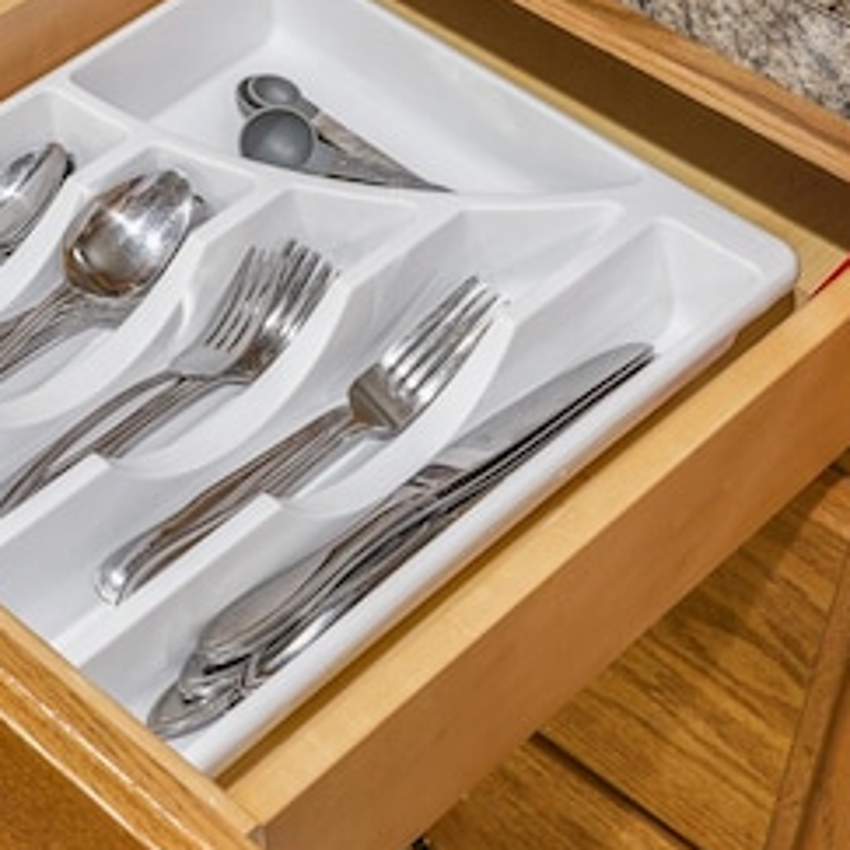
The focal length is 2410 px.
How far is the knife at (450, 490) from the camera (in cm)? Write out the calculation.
Edge pixels: (203, 673), (653, 345)
Physical size parallel to the image plane ≈ 20.3 cm
Size in pixels = √((653 − 203)² + (673 − 345)²) = 557 px
Depth = focal length × physical size / size in pixels = 2410 × 20.3 / 557 = 87.8 cm
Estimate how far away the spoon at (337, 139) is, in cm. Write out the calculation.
Edge pixels: (251, 76), (419, 190)
Physical size parallel to the image plane ≈ 8.9 cm
Size in pixels = √((419 − 251)² + (190 − 76)²) = 203 px
Depth = focal length × physical size / size in pixels = 2410 × 8.9 / 203 = 105.7 cm
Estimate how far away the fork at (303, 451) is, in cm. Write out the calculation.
Edge pixels: (107, 602), (499, 299)
Physical size parallel to the image plane ≈ 19.4 cm
Size in pixels = √((499 − 107)² + (602 − 299)²) = 495 px
Depth = focal length × physical size / size in pixels = 2410 × 19.4 / 495 = 94.5 cm
